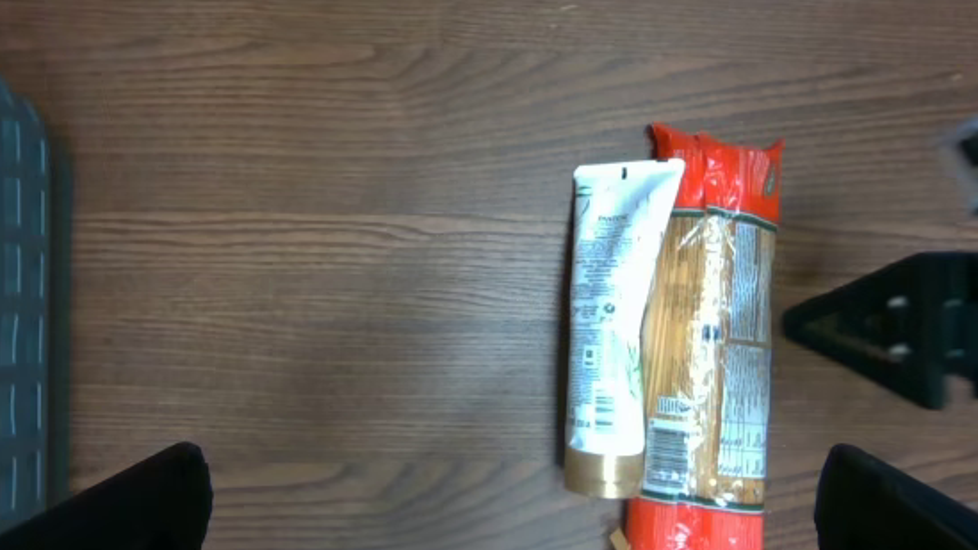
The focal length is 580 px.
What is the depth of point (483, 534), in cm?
37.2
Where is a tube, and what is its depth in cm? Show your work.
Pixel: (626, 191)
Opposite edges: (617, 498), (629, 163)
Size in pixels = √((629 - 617)² + (498 - 163)²) = 335 px
Actual size ≈ 20.8 cm
Depth = focal length · actual size / size in pixels = 580 · 20.8 / 335 = 36.0 cm
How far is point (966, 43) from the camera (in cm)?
44.7
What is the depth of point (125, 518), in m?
0.076
